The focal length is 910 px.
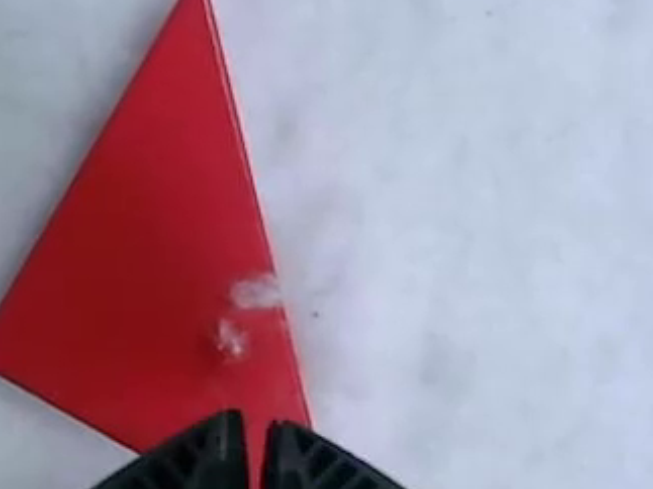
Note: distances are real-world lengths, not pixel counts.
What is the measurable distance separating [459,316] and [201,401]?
0.043 metres

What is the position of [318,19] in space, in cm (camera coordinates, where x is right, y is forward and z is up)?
(-0.1, 14.2, 3.4)

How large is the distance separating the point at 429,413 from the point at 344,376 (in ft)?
0.050

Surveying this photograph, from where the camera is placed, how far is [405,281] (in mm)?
145

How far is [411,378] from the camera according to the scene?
5.75 inches

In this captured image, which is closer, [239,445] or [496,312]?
[239,445]

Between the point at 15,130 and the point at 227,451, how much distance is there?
61mm

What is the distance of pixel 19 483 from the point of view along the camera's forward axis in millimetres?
143

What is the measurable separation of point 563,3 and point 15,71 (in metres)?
0.084

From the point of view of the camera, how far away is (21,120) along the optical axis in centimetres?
14.0

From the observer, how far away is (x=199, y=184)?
0.135 m

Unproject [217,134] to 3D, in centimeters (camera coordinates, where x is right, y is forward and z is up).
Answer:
(-1.6, 13.5, 1.6)

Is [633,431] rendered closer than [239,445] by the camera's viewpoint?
No

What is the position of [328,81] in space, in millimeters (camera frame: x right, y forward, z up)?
(0, 142, 25)

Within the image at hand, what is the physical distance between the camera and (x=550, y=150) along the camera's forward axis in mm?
145

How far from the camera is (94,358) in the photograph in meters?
0.135

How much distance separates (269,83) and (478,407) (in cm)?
6.1

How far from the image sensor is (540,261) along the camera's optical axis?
146mm

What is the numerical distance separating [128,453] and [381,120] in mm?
66

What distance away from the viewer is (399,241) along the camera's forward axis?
0.145m

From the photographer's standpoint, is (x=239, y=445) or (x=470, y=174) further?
(x=470, y=174)
